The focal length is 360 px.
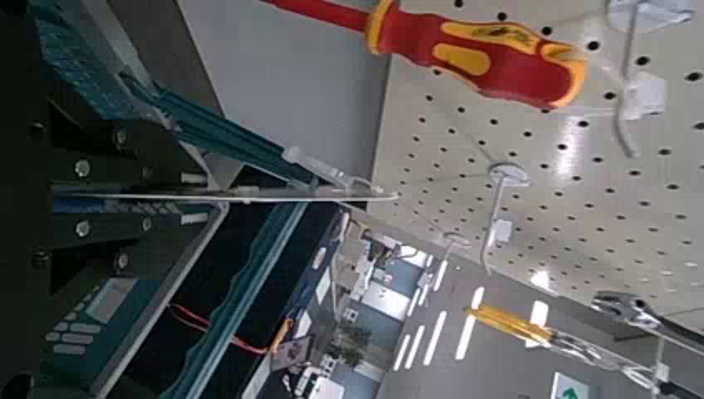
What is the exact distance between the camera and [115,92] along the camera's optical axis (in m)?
0.227

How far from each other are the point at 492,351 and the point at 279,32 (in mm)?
3897

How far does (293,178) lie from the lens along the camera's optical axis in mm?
215

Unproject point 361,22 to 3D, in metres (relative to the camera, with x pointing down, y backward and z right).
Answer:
(-0.091, -0.180, 0.003)

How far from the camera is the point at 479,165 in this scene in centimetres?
35.4

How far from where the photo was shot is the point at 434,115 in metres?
0.325

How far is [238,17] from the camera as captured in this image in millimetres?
366

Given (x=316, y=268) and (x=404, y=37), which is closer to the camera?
(x=404, y=37)

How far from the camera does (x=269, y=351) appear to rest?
1.515m

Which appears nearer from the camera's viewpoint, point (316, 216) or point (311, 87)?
point (311, 87)

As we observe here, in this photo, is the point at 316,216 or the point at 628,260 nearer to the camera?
the point at 628,260

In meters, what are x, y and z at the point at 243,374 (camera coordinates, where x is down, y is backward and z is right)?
(0.660, -1.380, -0.428)

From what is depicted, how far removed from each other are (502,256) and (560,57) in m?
0.384

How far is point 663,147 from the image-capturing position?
254 mm

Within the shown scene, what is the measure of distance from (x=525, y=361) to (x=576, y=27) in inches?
143.99

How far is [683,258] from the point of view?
0.342m

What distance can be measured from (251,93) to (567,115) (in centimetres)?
36.7

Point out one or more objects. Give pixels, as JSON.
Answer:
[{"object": "card", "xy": [291, 197]}, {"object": "crate", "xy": [100, 308]}]
